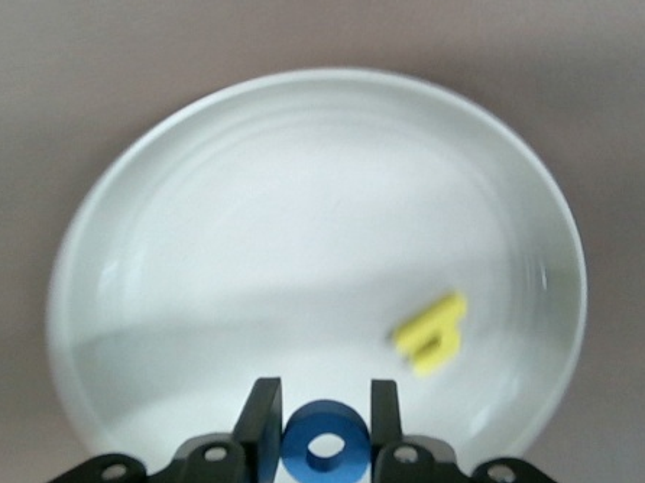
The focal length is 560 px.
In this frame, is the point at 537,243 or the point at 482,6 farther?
the point at 537,243

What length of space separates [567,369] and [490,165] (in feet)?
0.307

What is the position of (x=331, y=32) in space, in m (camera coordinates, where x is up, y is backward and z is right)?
(0.074, -0.194, 0.003)

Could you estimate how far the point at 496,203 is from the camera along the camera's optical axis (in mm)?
212

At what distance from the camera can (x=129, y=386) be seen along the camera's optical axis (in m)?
0.228

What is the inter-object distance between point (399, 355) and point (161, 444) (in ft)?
0.344

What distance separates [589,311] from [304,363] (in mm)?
127

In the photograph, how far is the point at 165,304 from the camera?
222 millimetres

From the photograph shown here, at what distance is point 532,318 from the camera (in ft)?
0.757

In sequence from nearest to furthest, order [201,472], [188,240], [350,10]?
[201,472] < [350,10] < [188,240]

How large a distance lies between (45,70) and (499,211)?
0.562ft

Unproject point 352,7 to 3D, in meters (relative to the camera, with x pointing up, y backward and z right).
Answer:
(0.082, -0.192, 0.010)

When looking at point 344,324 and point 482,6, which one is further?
point 344,324

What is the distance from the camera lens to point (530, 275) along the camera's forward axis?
0.734 feet

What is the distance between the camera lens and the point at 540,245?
217 millimetres

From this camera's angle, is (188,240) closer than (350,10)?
No

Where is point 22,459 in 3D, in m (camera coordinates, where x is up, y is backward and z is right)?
(-0.092, -0.252, -0.127)

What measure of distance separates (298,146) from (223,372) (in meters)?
0.099

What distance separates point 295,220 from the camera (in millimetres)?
215

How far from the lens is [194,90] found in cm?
19.9

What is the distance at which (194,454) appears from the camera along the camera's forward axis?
0.401ft

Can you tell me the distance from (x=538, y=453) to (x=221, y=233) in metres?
0.186

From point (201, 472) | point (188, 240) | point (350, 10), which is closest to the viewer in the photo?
point (201, 472)
